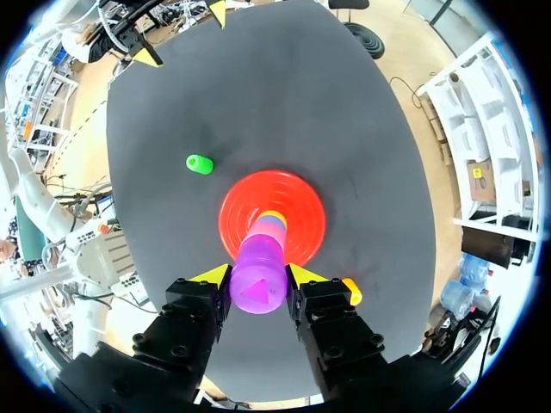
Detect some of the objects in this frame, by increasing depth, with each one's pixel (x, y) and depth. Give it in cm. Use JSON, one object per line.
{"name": "yellow plastic object", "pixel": [356, 296], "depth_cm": 23.4}
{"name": "green plastic cylinder", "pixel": [200, 164], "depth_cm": 25.6}
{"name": "red plate", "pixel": [285, 193], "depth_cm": 26.9}

